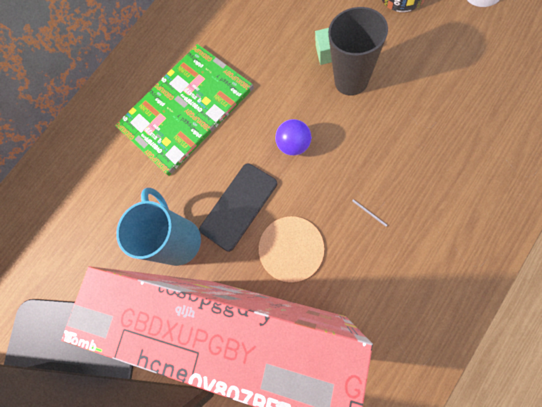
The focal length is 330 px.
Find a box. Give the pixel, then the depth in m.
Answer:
(222, 338), 0.216 m

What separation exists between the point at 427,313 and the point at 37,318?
602mm

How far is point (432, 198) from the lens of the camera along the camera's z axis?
0.491 metres

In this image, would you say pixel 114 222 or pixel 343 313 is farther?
pixel 114 222

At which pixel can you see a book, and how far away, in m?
(184, 108), 0.591 m

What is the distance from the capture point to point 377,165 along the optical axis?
51.8cm

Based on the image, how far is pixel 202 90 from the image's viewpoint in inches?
23.43

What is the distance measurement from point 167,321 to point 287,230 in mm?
303

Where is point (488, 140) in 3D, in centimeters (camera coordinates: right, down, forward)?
(33.4, -9.7, 50.1)

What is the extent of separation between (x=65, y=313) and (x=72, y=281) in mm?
51

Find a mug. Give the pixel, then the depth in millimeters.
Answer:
(152, 231), 522 millimeters

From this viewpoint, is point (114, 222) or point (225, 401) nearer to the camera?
point (225, 401)

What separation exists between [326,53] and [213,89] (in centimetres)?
21.0

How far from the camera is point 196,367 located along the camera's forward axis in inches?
8.41

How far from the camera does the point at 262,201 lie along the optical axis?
1.717 feet

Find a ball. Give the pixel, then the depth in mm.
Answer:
[293,137], 495 mm

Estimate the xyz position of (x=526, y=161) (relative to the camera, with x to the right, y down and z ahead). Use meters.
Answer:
(0.378, -0.062, 0.483)

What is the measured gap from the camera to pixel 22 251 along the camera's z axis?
0.579 meters

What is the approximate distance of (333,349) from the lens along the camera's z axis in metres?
0.204

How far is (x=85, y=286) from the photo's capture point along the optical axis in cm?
24.1
